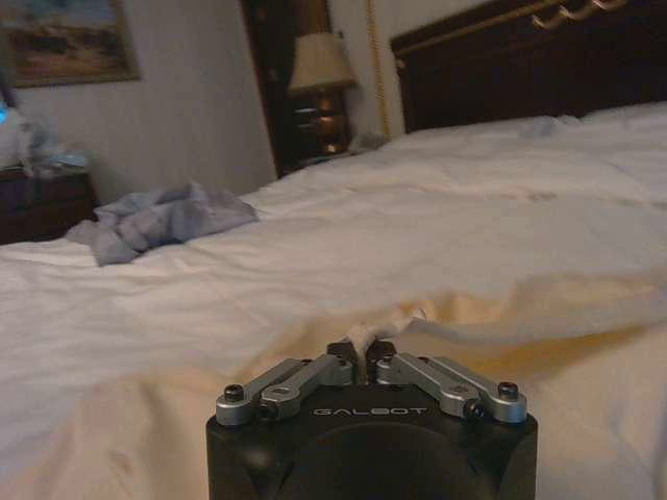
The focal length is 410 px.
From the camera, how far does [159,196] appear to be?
110.7 cm

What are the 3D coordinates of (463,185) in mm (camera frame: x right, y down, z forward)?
(300, -161, 950)

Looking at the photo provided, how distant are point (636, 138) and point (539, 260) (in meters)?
0.56

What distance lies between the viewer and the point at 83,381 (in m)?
0.42

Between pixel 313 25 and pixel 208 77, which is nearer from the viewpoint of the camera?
pixel 313 25

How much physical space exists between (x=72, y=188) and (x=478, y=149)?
2.47 metres

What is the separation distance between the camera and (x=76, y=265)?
93.8cm

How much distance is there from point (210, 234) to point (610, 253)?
32.57 inches

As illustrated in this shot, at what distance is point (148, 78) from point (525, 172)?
319.7 centimetres

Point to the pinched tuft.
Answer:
[365,335]

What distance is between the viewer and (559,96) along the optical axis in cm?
171.7

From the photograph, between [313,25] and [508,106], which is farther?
[313,25]

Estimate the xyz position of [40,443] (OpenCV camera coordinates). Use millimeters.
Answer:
(-244, 156, 338)

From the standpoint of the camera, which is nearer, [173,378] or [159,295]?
[173,378]

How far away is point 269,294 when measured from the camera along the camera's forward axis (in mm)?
569

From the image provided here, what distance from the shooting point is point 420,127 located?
2.33m

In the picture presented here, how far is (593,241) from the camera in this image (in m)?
0.56

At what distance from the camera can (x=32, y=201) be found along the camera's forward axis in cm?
244.2
